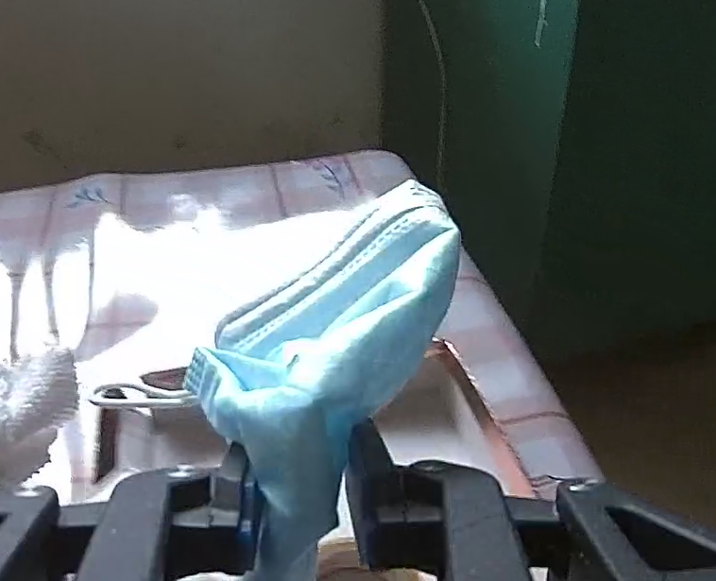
Measure the straight-line distance from the spot at (88, 147) to the spot at (275, 167). In mm, please. No need to be exact.
About 663 millimeters apart.
I'd like to know which is nearer the camera: the spot at (663, 162) or the spot at (114, 121).
Pretty sure it's the spot at (663, 162).
Please tell me the depth of the light blue surgical mask seen at (336, 353) as seen from the camera. In mm, please. No need to be exact. Answer n/a if you can't see it.
The light blue surgical mask seen at (336, 353) sits about 109 millimeters away.
